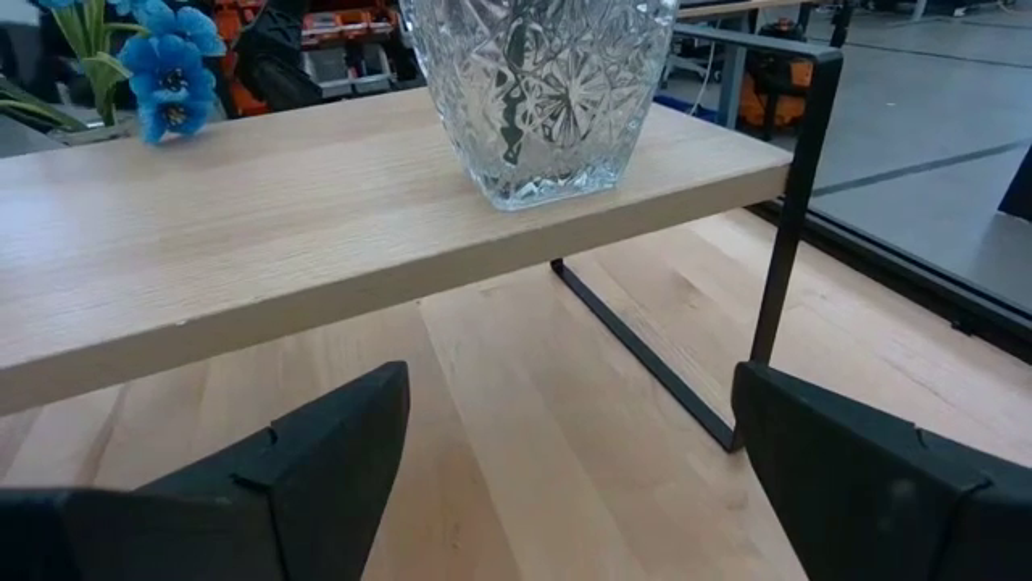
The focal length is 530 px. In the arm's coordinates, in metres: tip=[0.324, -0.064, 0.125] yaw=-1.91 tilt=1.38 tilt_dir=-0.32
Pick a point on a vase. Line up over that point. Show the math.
Vase: at (542, 66)
Where the gripper would land: below the image
Offset right in the image ≈ 0.001 m
Offset up in the image ≈ 0.058 m
Image right, in the arm's axes = (cos(yaw), sin(yaw)) = (cos(-1.91), sin(-1.91)) = (-0.333, -0.943)
Image up, in the arm's axes = (-sin(yaw), cos(yaw)) = (0.943, -0.333)
Move = offset right × image right + offset up × image up = 0.001 × (-0.333, -0.943) + 0.058 × (0.943, -0.333) = (0.054, -0.020) m
Target = tip + move = (0.324, -0.064) + (0.054, -0.020) = (0.378, -0.084) m
Length of the move = √(0.054² + (-0.020)²) = 0.058 m
Lined up to begin with (within 0.02 m)? 0.058 ≥ 0.02, so no
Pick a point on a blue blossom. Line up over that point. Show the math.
Blue blossom: at (163, 62)
Where the gripper would land: below the image
Offset right in the image ≈ -0.168 m
Offset up in the image ≈ 0.172 m
Image right, in the arm's axes = (cos(yaw), sin(yaw)) = (cos(-1.91), sin(-1.91)) = (-0.333, -0.943)
Image up, in the arm's axes = (-sin(yaw), cos(yaw)) = (0.943, -0.333)
Move = offset right × image right + offset up × image up = -0.168 × (-0.333, -0.943) + 0.172 × (0.943, -0.333) = (0.218, 0.101) m
Target = tip + move = (0.324, -0.064) + (0.218, 0.101) = (0.542, 0.037) m
Length of the move = √(0.218² + 0.101²) = 0.240 m
Lined up to begin with (within 0.02 m)? 0.240 ≥ 0.02, so no
